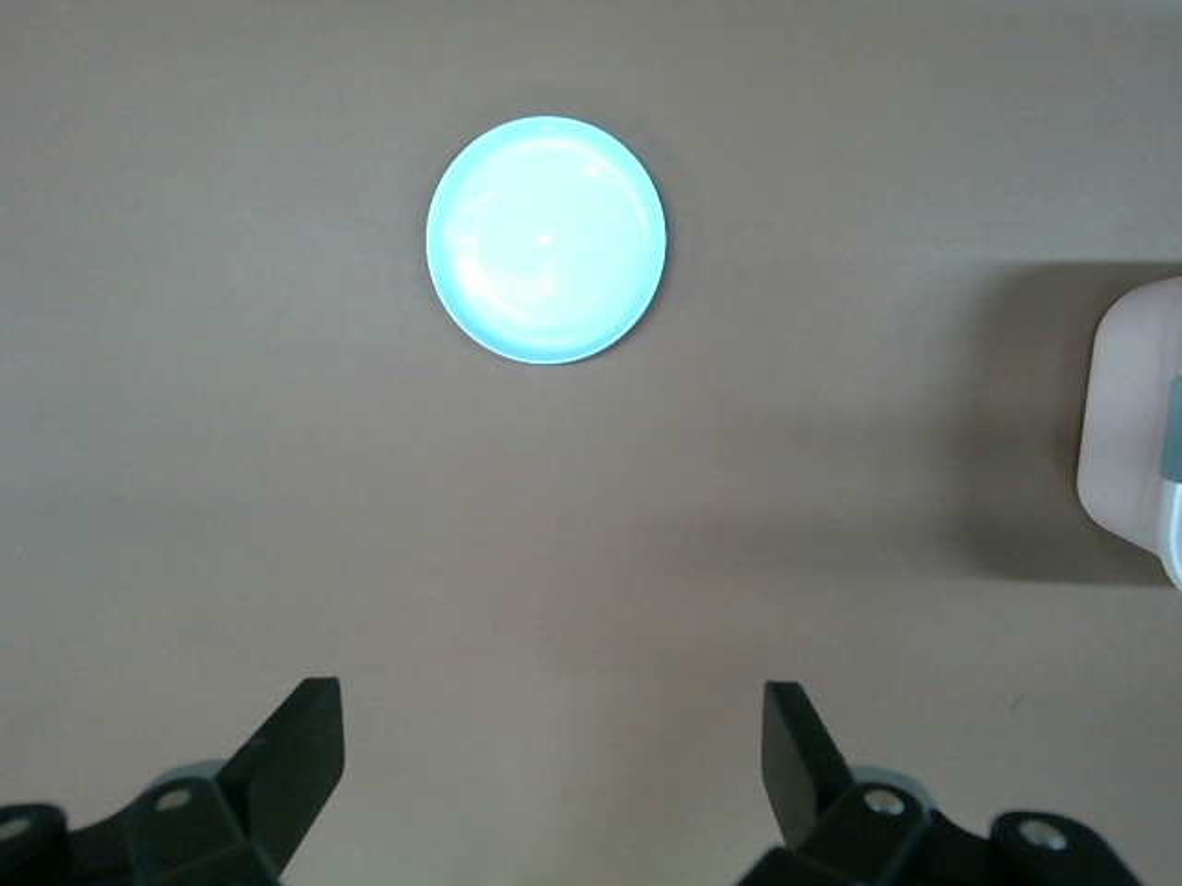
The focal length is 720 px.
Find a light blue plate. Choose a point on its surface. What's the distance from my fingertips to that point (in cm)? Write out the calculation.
Where the fingertips would meet: at (552, 721), depth ≈ 16.4 cm
Light blue plate: at (543, 220), depth ≈ 55.7 cm
Forward = object depth - fingertip depth = 55.7 - 16.4 = 39.3 cm
Right of the fingertips ≈ -3.1 cm
Down from the fingertips ≈ -24.2 cm
Total distance = √(forward² + right² + down²) = √(39.3² + (-3.1)² + (-24.2)²) = 46.3 cm
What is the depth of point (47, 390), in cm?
60.7
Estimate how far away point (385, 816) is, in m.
0.652
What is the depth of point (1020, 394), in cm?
56.6
